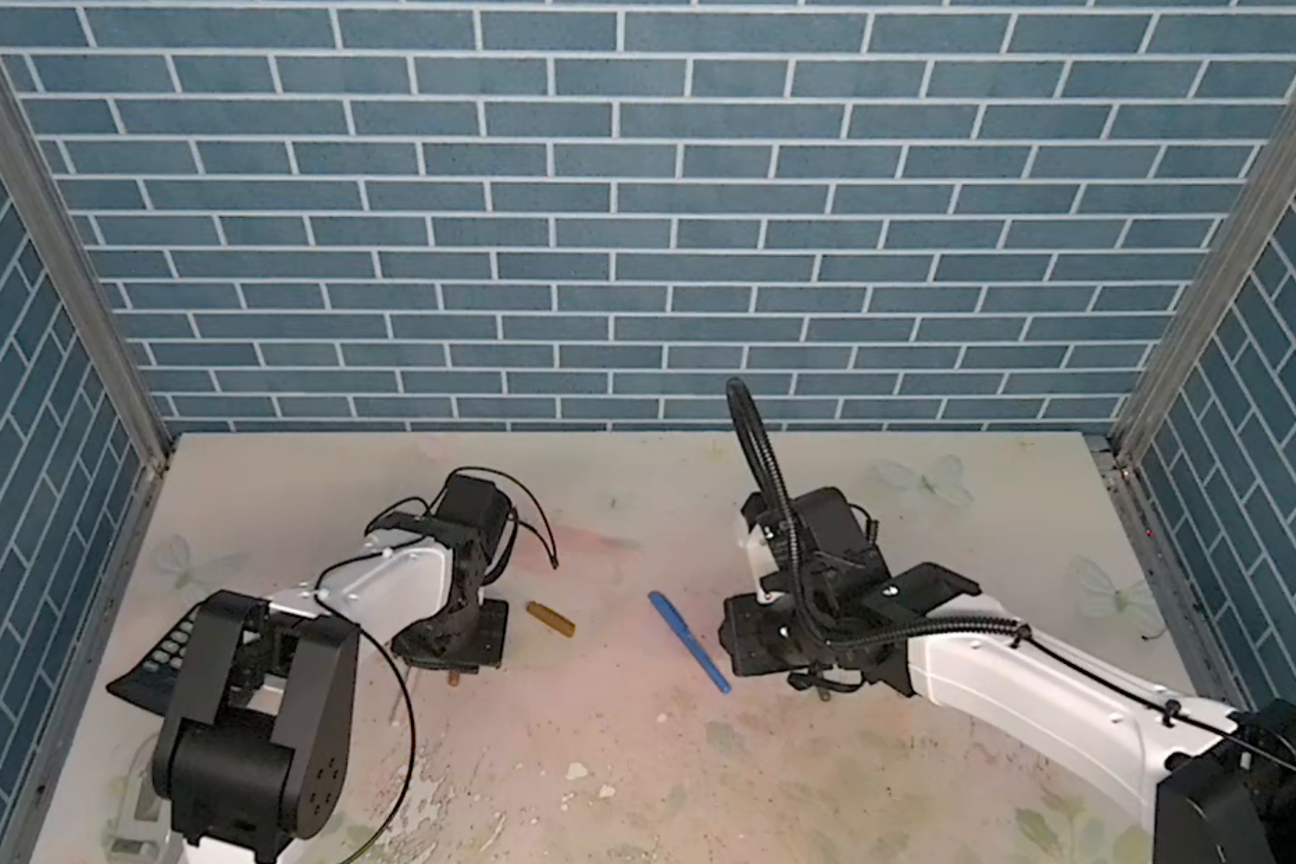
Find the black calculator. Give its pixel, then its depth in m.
(149, 685), 0.986 m
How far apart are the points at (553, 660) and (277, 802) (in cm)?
50.4
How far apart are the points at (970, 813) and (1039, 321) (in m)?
0.56
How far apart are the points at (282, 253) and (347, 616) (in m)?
0.60
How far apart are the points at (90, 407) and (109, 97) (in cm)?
35.1
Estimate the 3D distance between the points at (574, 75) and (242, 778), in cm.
67.5
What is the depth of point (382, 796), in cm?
94.4
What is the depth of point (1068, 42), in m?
0.91
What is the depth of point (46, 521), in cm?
104.6
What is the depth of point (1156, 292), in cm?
111.7
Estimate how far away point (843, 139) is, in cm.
97.4
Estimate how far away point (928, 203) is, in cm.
102.6
